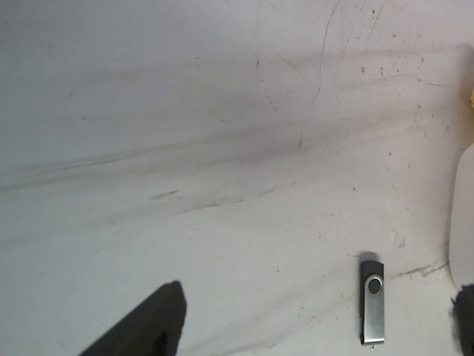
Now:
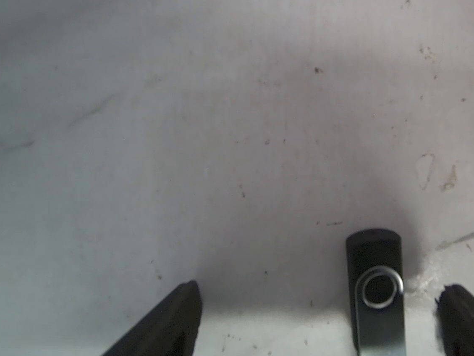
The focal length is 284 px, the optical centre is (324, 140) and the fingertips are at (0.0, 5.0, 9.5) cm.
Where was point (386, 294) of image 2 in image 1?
[377, 289]
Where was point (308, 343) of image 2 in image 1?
[338, 318]
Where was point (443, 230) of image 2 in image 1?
[400, 267]
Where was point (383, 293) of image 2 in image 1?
[376, 289]
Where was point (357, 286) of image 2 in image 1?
[366, 283]
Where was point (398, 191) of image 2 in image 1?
[382, 245]
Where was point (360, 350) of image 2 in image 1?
[364, 318]
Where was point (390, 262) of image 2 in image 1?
[380, 273]
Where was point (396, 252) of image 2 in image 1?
[382, 269]
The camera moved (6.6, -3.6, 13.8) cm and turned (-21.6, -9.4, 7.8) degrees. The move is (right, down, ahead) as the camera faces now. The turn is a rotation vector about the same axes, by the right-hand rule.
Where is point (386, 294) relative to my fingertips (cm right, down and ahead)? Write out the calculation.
Match in image 1: (377, 289)
Lens distortion: small
Corrected for the turn = (377, 289) rotated by (21.6, 9.4, -7.8) degrees = (431, 163)
Shift in y = 163 - 294 = -131 px
Pixels from centre = 163 - 140 = 23 px
Depth = (focal length * move down - pixels from centre * move ahead) / shift = (284 * (-3.6) - 23 * 13.8) / (-131) = (-1022.4 - 317.4) / (-131) = -1339.8 / (-131) = 10.2 cm
Right of the camera ~ 2.2 cm
Down from the camera ~ 5.2 cm
Offset = (right, down, depth) - fingertips = (2.2, 5.2, 10.2) - (0.0, 5.0, 9.5) = (2.2, 0.2, 0.7) cm
Would closing now pinch that exact spot? maybe
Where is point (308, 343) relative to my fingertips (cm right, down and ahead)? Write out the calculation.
Match in image 1: (338, 318)
Lens distortion: small
Corrected for the turn = (338, 318) rotated by (21.6, 9.4, -7.8) degrees = (395, 189)
Shift in y = 189 - 343 = -154 px
Pixels from centre = 189 - 140 = 49 px
Depth = (focal length * move down - pixels from centre * move ahead) / shift = (284 * (-3.6) - 49 * 13.8) / (-154) = (-1022.4 - 676.2) / (-154) = -1698.6 / (-154) = 11.0 cm
Right of the camera ~ -0.6 cm
Down from the camera ~ 7.4 cm
Offset = (right, down, depth) - fingertips = (-0.6, 7.4, 11.0) - (0.0, 5.0, 9.5) = (-0.6, 2.4, 1.5) cm
Would closing now pinch that exact spot? no
